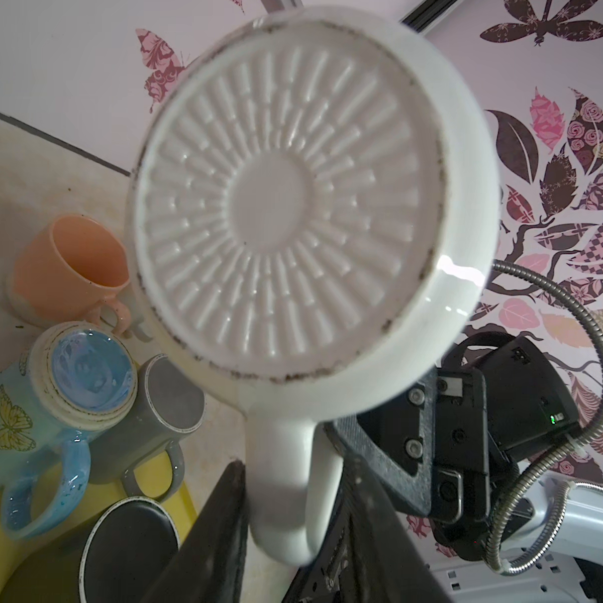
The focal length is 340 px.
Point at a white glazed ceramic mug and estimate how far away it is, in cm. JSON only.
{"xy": [313, 210], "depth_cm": 7.2}
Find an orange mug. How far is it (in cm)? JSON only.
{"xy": [69, 275], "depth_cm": 31.9}
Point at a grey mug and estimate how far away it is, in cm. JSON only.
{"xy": [166, 415], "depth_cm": 29.6}
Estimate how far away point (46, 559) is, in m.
0.232
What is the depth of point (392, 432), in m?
0.156
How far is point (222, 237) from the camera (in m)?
0.077
